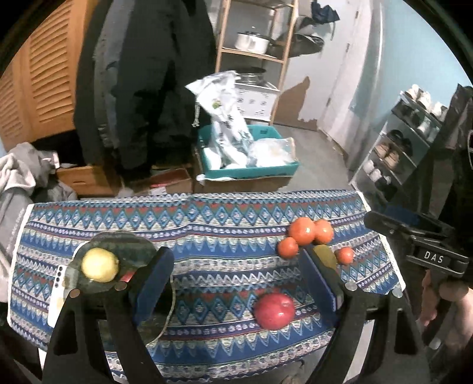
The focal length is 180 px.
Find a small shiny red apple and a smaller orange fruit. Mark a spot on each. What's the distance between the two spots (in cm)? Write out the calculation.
Small shiny red apple: at (275, 310), depth ≈ 25.0 cm
Smaller orange fruit: at (288, 248), depth ≈ 36.7 cm
Difference across the image ≈ 8.9 cm
Depth difference = 36.7 − 25.0 = 11.7 cm
Total distance = √(difference across the image² + depth difference²) = √(8.9² + 11.7²) = 14.7 cm
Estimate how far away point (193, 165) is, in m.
0.77
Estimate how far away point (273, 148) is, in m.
0.65
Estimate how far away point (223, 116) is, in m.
0.53
